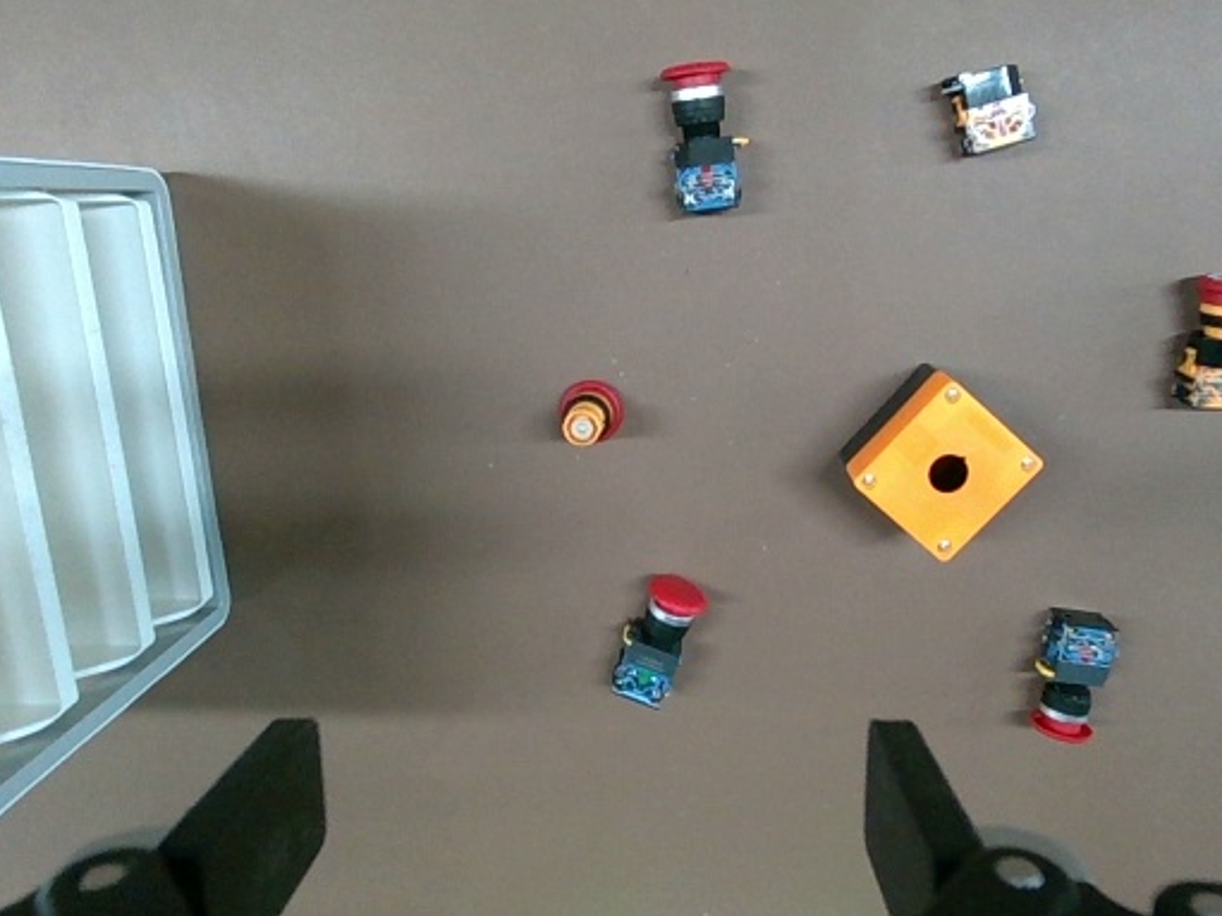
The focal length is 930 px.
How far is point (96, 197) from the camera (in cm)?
49.1
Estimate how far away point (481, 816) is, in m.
0.639
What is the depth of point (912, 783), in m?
0.128
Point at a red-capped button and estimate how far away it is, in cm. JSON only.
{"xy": [673, 594], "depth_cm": 57.2}
